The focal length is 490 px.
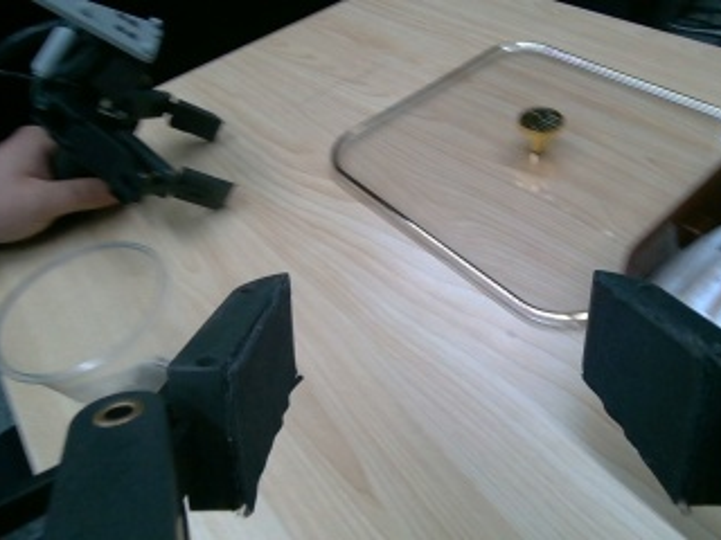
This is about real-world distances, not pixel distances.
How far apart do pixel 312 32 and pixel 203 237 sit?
314 millimetres

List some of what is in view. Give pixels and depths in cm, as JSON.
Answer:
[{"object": "cup", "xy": [77, 320], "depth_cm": 32.8}, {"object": "lid", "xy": [463, 214], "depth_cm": 33.2}]

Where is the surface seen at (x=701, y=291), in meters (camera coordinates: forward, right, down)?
(0.225, 0.166, 0.010)

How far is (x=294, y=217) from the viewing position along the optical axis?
360mm

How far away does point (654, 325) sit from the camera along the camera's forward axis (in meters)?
0.074

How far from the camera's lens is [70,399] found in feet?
0.955

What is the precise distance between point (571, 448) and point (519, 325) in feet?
0.236

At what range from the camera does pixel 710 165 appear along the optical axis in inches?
12.74

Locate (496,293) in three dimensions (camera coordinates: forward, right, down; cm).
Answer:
(28.6, 8.1, 1.4)

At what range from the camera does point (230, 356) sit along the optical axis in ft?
0.227

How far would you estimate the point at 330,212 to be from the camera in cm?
35.7

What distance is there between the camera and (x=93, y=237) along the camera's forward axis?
380 mm

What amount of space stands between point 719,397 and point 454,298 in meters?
0.227

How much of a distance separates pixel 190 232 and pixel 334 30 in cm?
31.4

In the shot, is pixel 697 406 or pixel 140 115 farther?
pixel 140 115

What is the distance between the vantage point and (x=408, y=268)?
310 millimetres

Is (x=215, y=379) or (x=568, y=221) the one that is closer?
(x=215, y=379)

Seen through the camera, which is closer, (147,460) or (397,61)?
(147,460)
